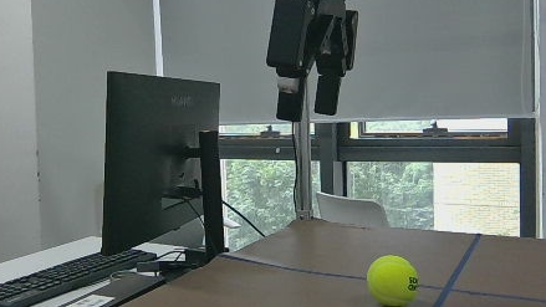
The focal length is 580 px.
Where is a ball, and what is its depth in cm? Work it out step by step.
Pixel: (391, 276)
Opposite edges: (367, 281), (418, 281)
Size in the image = 418 - 367 = 51 px
Real size ≈ 6.7 cm
Distance from the camera = focal length × real size / size in the image = 580 × 6.7 / 51 = 76.2 cm
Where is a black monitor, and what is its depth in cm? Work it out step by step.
Pixel: (162, 119)
Opposite edges: (162, 234), (168, 78)
Size in the image = √((168 - 162)² + (234 - 78)²) = 156 px
Real size ≈ 31.2 cm
Distance from the camera = focal length × real size / size in the image = 580 × 31.2 / 156 = 116.0 cm
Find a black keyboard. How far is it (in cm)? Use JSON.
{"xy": [6, 297], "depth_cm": 114.1}
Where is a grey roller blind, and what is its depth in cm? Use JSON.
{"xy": [447, 15], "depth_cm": 235.9}
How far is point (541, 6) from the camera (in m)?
2.135
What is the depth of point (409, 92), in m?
2.451
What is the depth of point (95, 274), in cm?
129.5
